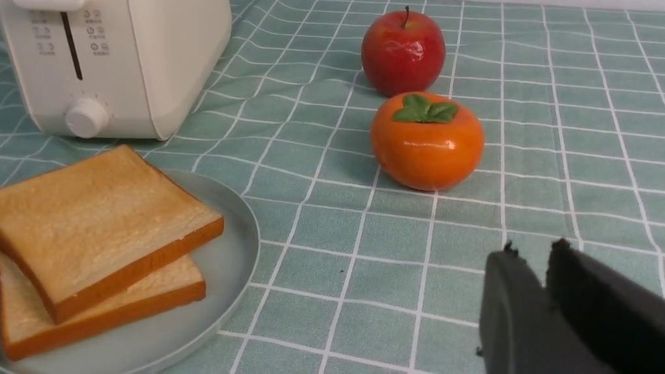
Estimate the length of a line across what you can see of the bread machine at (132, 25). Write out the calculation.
Actual size ≈ 22.1 cm
Edge pixels: (0, 25), (231, 25)
Size in the image = 231 - 0 = 231 px
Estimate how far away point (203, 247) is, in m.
0.404
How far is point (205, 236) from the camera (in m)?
0.385
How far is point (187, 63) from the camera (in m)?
0.517
